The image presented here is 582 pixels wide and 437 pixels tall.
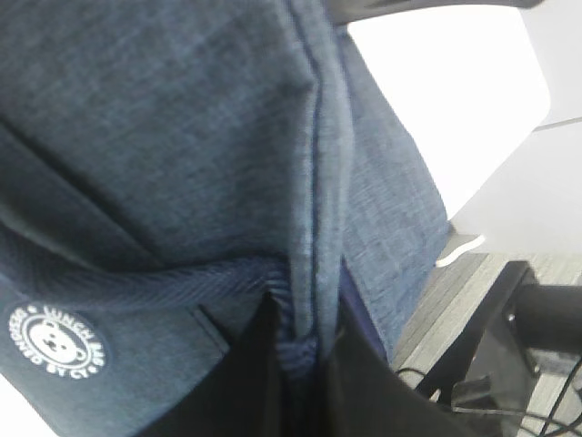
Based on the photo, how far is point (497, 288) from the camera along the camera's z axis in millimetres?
534

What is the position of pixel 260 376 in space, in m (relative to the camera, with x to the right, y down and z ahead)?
(-0.005, 0.030, 0.079)

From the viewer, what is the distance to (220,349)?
0.428 ft

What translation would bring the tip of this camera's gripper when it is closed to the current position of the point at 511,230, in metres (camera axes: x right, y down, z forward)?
(0.672, 0.047, 1.258)

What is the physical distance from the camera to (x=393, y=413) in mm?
67

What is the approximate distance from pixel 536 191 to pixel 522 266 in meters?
0.766

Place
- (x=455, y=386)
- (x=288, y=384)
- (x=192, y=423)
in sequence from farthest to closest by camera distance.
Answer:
(x=455, y=386) > (x=288, y=384) > (x=192, y=423)

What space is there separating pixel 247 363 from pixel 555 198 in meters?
1.318

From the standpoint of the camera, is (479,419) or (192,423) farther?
(479,419)

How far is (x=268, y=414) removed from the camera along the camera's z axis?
0.221 ft

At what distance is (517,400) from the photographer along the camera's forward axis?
52.8 cm

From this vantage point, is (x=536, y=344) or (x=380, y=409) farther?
(x=536, y=344)

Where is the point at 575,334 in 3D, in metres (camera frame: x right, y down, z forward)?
(0.293, 0.135, 0.465)

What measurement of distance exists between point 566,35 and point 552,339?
61.3 cm

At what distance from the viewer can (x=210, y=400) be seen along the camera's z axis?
71 millimetres

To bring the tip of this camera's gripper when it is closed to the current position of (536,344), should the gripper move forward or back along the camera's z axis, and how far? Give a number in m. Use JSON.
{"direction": "forward", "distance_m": 0.384}

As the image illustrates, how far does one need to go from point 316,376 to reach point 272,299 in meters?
0.023

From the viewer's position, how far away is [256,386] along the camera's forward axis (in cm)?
7.5

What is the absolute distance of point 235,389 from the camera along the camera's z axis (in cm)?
7.5

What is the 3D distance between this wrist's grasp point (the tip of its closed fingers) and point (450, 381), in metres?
0.431

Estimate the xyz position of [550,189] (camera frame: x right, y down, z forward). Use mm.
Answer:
(680, -37, 1181)

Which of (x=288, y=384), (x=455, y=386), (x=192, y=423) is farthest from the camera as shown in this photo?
(x=455, y=386)

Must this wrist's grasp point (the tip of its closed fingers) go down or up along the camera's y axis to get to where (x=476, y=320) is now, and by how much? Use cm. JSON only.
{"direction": "down", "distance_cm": 9.5}

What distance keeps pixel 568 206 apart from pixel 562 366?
32.99 inches

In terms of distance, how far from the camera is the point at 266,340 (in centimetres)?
9.1

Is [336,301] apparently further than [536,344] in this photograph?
No

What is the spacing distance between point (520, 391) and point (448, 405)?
119 mm
